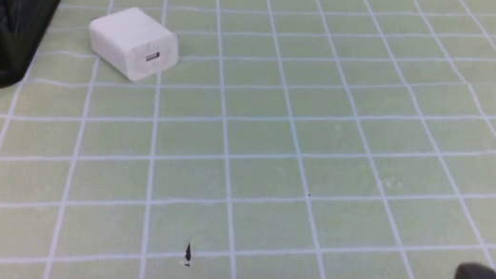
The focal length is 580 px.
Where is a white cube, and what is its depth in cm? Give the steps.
Position in the image: (129, 40)
Opposite edges: (102, 17), (165, 68)
Span in the image = √((165 − 102)² + (68 − 17)²) = 81 px
Real span ≈ 6.1 cm
Distance = focal length × real span / span in the image = 580 × 6.1 / 81 = 43.7 cm
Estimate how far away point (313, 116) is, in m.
0.424
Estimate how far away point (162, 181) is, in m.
0.362
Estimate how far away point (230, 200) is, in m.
0.354
